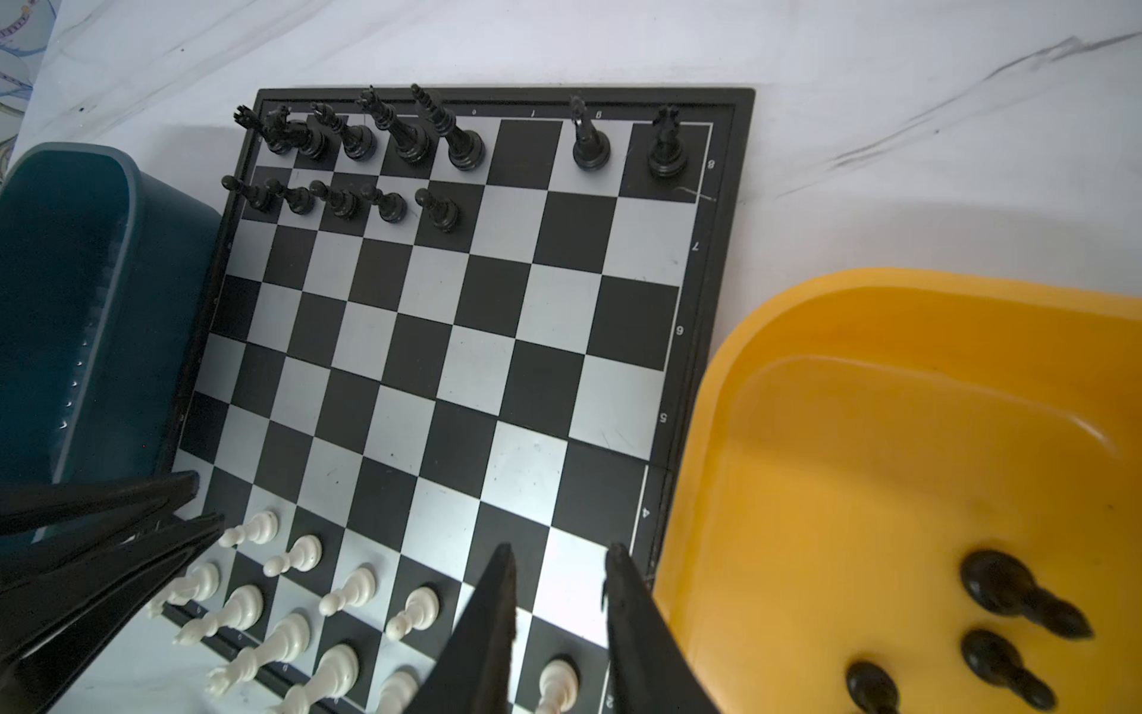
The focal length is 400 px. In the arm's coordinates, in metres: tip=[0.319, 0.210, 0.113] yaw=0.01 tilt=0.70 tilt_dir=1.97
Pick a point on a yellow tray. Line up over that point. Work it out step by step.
Yellow tray: pixel (866, 433)
Where the gripper would land: (610, 497)
Offset right in the image ≈ 0.101 m
Offset up in the image ≈ 0.025 m
Image right, in the arm's axes = (cos(yaw), sin(yaw)) = (cos(0.01), sin(0.01)) = (1.000, 0.010)
Image up, in the arm's axes = (-sin(yaw), cos(yaw)) = (-0.010, 1.000)
Move = offset right × image right + offset up × image up = 0.101 × (1.000, 0.010) + 0.025 × (-0.010, 1.000) = (0.101, 0.026) m
Target = tip + move = (0.319, 0.210) + (0.101, 0.026) = (0.420, 0.236) m
Distance to move = √(0.101² + 0.026²) = 0.104 m
Lined up already (within 0.02 m)? 0.104 ≥ 0.02, so no
